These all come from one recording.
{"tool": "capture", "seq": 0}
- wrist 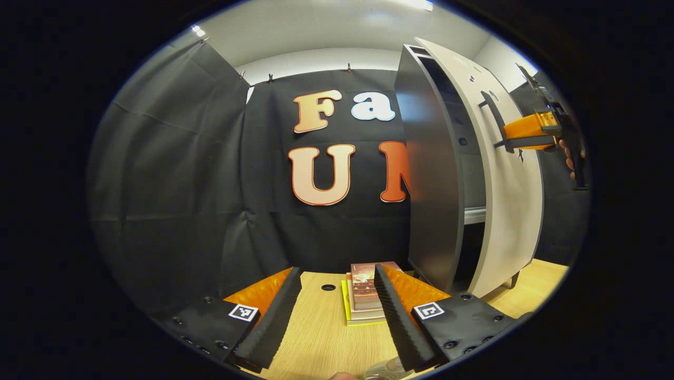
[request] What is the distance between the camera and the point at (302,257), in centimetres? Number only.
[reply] 78.2
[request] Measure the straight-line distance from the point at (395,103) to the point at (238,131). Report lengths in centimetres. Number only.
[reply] 85.2
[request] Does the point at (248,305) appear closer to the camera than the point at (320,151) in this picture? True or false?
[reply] True
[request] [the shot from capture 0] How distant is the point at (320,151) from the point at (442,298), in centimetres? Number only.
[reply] 77.1
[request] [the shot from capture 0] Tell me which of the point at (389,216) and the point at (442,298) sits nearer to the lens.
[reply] point at (442,298)
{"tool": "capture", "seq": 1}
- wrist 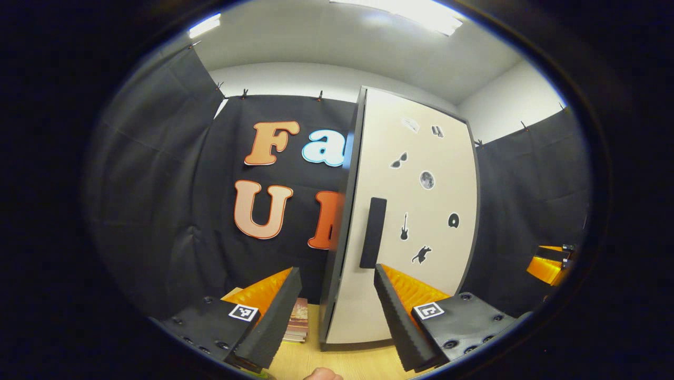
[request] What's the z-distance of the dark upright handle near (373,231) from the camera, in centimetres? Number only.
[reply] 31.8
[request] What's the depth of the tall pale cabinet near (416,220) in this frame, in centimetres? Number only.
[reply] 34.1
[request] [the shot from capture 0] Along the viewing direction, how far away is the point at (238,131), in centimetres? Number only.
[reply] 74.0
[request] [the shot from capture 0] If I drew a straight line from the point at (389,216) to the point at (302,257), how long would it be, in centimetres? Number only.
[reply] 48.1
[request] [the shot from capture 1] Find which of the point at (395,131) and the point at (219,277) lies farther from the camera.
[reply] point at (219,277)
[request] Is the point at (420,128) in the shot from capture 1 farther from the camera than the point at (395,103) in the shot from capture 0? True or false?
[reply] False
